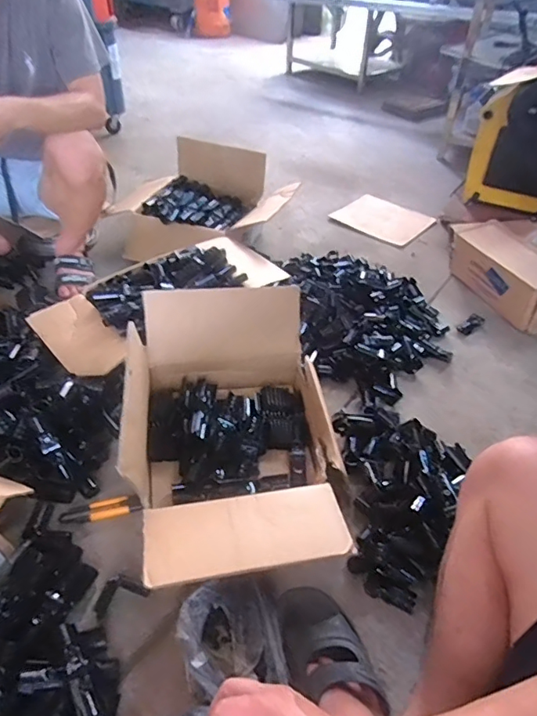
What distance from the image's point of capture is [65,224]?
4.434 ft

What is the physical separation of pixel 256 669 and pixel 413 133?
7.950 ft

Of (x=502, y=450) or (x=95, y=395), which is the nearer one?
(x=502, y=450)

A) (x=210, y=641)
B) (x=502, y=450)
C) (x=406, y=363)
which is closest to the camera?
(x=502, y=450)

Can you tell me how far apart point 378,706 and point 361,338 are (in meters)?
0.73

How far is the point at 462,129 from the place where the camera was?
2183mm

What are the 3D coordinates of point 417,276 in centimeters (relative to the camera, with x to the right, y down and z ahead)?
(44.7, -24.5, 148.3)

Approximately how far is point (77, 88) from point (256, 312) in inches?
29.15

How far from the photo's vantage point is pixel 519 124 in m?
1.46

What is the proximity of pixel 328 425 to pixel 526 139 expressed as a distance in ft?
3.84

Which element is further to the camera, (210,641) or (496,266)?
(496,266)

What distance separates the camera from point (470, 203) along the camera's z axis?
1.65 metres

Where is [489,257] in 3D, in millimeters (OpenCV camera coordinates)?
(586, -266, 1311)

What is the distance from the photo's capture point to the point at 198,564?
682 millimetres

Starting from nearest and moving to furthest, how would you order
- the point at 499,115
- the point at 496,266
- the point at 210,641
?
the point at 210,641 < the point at 496,266 < the point at 499,115

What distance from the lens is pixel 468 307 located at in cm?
137.2

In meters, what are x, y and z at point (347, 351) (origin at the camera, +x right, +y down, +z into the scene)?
(0.181, -0.015, 1.138)

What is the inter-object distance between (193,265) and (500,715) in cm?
101.8

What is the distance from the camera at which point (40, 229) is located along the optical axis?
150.2cm

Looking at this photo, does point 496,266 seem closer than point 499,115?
Yes

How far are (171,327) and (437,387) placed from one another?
0.62 m

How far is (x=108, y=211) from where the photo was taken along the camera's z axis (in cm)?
160.0

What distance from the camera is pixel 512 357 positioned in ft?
3.97
